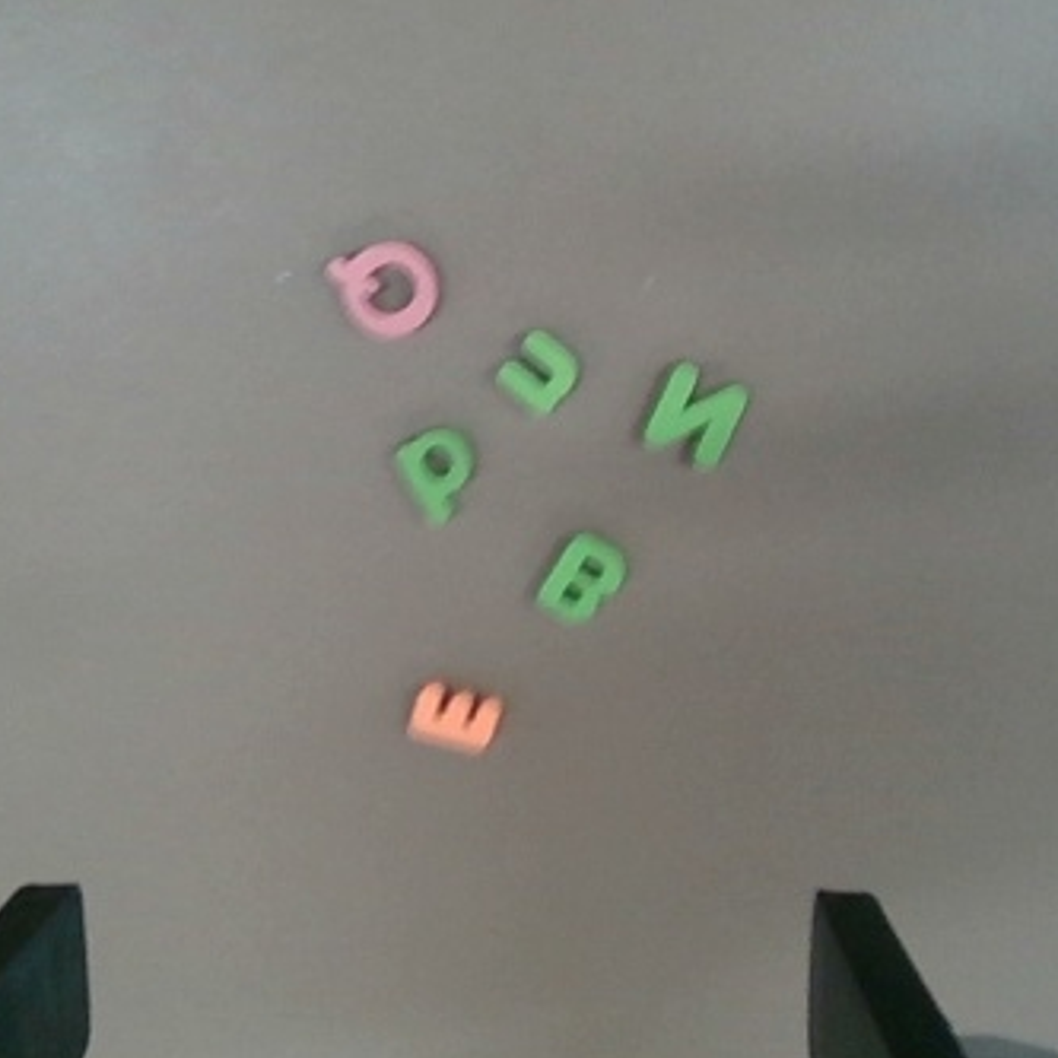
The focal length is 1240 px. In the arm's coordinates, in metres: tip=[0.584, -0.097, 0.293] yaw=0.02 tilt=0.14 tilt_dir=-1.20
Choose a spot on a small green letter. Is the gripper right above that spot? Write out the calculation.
Small green letter: at (694, 417)
Going straight down, the gripper lands at: (456, 486)
Error right in the picture: about 0.088 m
Error up in the picture: about 0.023 m
Picture right, in the arm's axes = (cos(yaw), sin(yaw)) = (cos(0.02), sin(0.02)) = (1.000, 0.020)
Picture up, in the arm's axes = (-sin(yaw), cos(yaw)) = (-0.020, 1.000)
Move = error right * picture right + error up * picture up = 0.088 * (1.000, 0.020) + 0.023 * (-0.020, 1.000) = (0.088, 0.025) m
New position = tip + move = (0.584, -0.097) + (0.088, 0.025) = (0.672, -0.072) m
Length of the move = sqrt(0.088^2 + 0.025^2) = 0.091 m
Lined up (within 0.02 m)? 0.091 >= 0.02, so no
